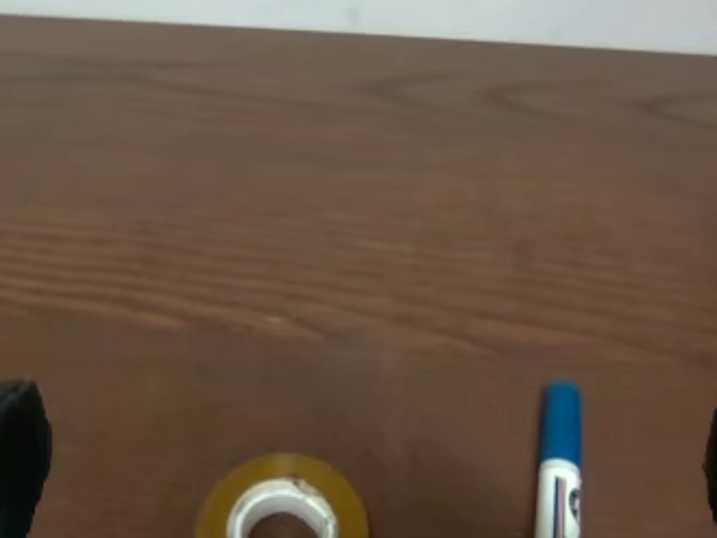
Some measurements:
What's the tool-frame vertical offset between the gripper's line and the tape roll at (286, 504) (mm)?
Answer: Offset is 133 millimetres down.
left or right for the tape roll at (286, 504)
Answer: I'd say left.
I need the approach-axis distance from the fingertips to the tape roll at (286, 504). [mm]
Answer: Approx. 93 millimetres.
